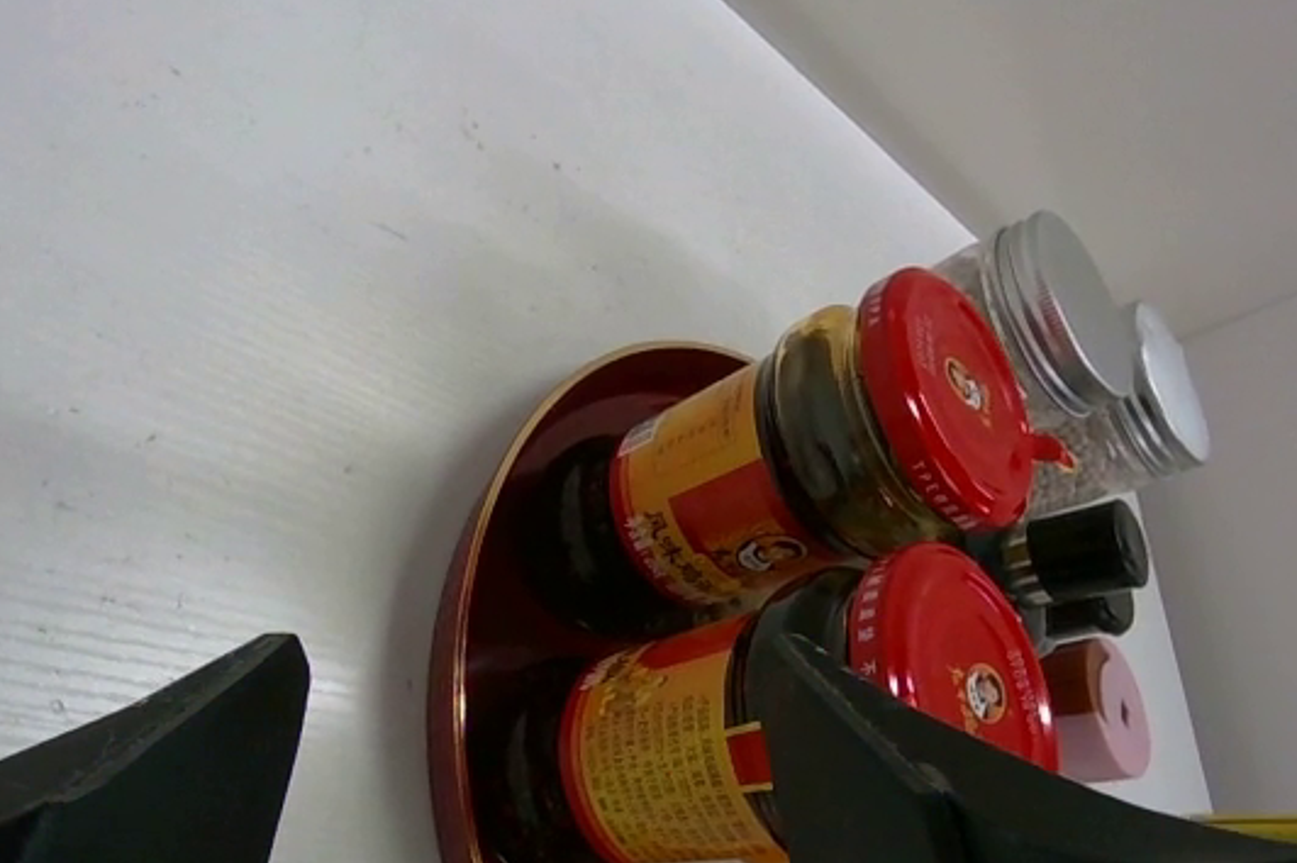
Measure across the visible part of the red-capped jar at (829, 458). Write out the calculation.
True span: about 13.9 cm
Endpoints: (550, 594), (1011, 371)
Span in the image = sqrt((1011 - 550)^2 + (594 - 371)^2) = 512 px
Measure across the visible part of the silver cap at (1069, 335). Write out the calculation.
True span: about 5.6 cm
Endpoints: (1007, 226), (1109, 404)
Span in the image = sqrt((1109 - 1007)^2 + (404 - 226)^2) = 205 px
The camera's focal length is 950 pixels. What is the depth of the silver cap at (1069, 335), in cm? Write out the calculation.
Depth = focal length * true span / span in the image = 950 * 5.6 / 205 = 26.0 cm
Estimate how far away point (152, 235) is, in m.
0.25
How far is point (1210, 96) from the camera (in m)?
0.60
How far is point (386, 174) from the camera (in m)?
0.31
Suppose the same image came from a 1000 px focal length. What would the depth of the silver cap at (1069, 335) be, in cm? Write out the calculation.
Depth = focal length * true span / span in the image = 1000 * 5.6 / 205 = 27.3 cm
